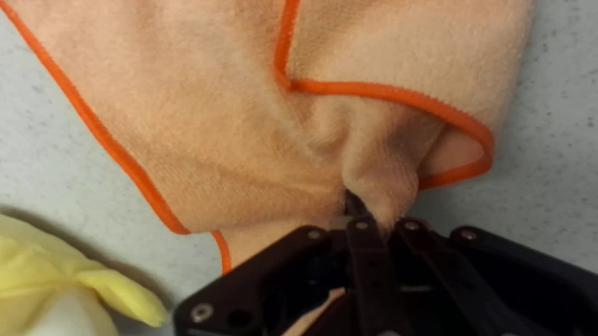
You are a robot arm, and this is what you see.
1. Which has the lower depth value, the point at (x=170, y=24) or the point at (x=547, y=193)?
the point at (x=170, y=24)
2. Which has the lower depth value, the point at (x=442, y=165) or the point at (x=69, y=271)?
the point at (x=442, y=165)
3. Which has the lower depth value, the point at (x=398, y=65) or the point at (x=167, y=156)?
the point at (x=398, y=65)
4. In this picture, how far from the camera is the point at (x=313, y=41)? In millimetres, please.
136 millimeters
